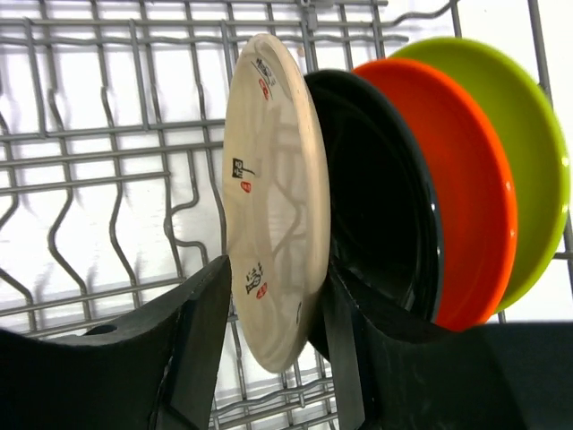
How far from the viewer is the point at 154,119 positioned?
0.229m

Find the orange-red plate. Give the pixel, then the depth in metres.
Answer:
(466, 197), 0.140 metres

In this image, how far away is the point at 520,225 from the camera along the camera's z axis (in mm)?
145

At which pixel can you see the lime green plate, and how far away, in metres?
(528, 134), 0.140 metres

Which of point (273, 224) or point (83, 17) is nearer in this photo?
point (273, 224)

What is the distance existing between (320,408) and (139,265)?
0.160 meters

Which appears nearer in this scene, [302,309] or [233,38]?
[302,309]

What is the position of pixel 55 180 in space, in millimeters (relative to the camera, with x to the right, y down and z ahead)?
(-141, -23, 213)

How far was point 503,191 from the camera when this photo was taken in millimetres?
125

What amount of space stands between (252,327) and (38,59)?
0.672ft

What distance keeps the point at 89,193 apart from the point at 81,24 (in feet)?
0.349

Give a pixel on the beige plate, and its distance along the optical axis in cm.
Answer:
(273, 197), 16.0 cm

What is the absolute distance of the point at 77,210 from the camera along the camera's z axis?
0.216 metres

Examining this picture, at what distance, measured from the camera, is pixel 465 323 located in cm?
14.5

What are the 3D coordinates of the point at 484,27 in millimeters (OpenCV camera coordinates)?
(171, -166, 305)

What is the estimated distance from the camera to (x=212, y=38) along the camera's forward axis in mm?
239

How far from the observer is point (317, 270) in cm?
12.5

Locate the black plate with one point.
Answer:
(376, 215)

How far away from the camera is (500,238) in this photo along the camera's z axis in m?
0.128

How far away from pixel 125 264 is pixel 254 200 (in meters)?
0.101

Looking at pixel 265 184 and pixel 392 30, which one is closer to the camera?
pixel 265 184
